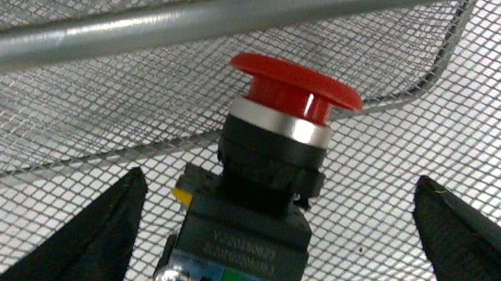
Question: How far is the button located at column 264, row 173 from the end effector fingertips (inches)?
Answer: 0.4 inches

